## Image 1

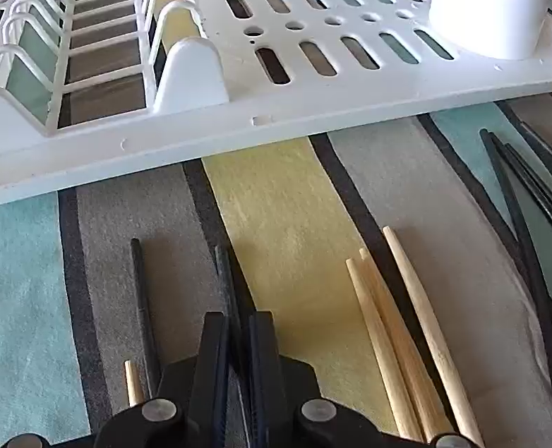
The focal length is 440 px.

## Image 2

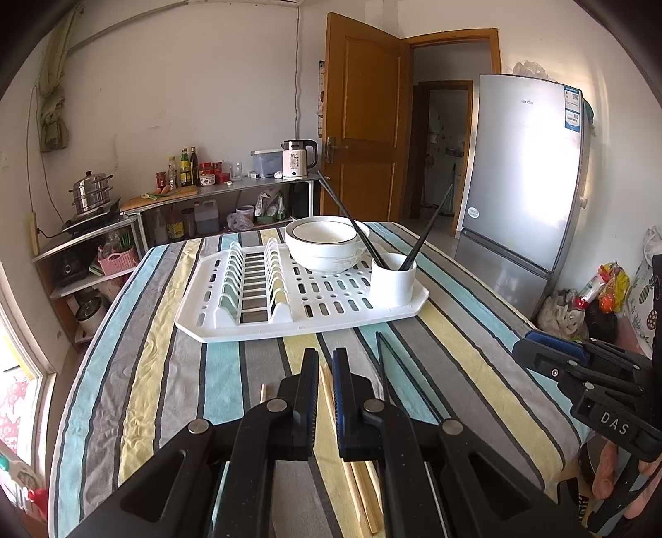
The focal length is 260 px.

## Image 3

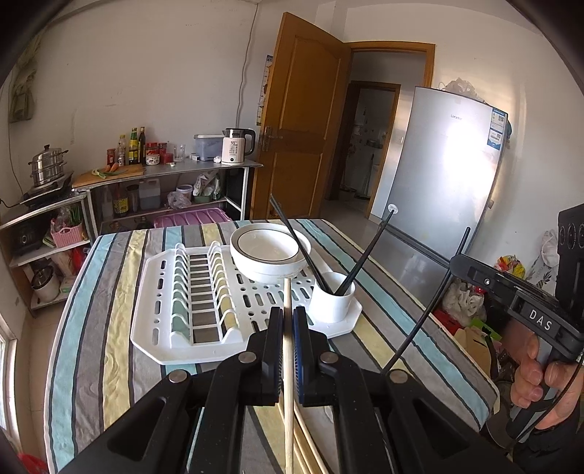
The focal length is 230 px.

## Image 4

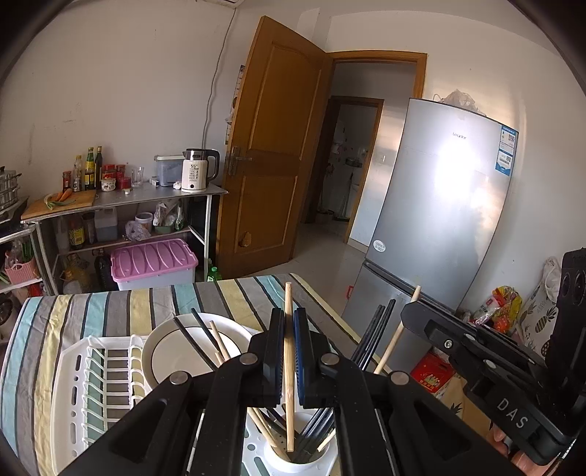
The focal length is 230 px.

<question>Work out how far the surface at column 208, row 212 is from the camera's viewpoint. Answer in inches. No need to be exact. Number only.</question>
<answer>48</answer>
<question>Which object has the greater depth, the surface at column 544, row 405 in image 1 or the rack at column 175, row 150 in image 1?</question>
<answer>rack at column 175, row 150 in image 1</answer>
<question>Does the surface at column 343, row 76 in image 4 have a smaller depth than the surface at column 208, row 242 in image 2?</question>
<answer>No.</answer>
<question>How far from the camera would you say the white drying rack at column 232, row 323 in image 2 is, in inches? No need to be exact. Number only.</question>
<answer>13</answer>
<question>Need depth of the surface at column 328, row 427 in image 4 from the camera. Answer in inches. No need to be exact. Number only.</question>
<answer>7</answer>
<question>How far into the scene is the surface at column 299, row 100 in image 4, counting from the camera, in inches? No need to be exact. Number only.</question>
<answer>53</answer>
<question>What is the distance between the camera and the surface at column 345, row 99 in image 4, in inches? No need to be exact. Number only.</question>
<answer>96</answer>
